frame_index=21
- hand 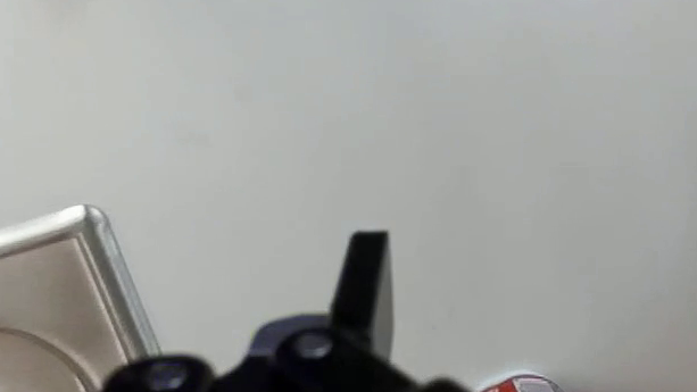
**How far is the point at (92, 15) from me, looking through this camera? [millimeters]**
348

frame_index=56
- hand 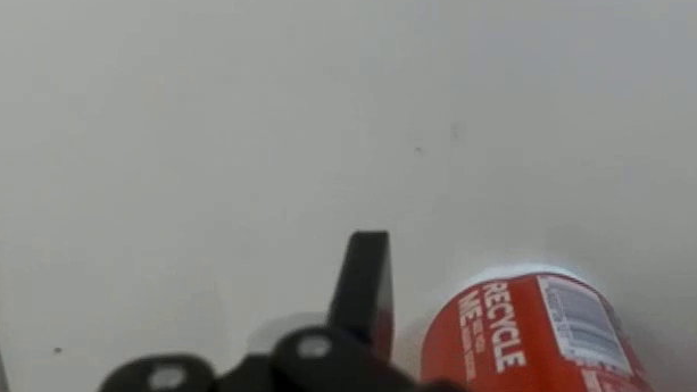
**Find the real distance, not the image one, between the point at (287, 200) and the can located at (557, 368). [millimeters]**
88

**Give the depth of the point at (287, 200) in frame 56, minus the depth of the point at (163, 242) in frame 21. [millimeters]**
-150

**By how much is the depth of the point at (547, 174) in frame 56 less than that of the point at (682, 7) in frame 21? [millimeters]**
142

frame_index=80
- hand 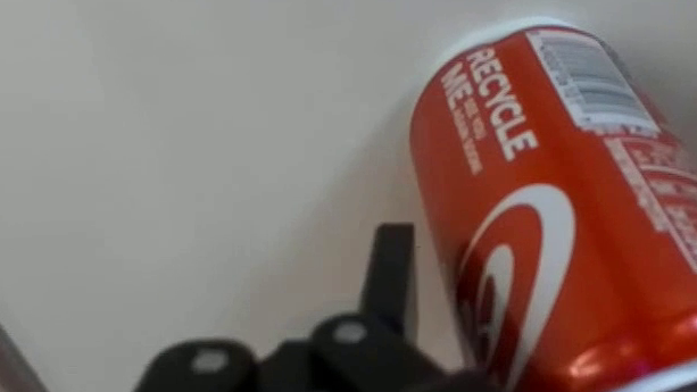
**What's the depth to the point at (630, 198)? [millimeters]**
136

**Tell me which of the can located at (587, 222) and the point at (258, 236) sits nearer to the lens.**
can located at (587, 222)

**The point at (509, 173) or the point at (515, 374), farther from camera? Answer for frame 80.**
point at (509, 173)

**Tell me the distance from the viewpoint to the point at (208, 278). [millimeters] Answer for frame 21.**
382

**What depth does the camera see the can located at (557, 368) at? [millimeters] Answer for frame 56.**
173

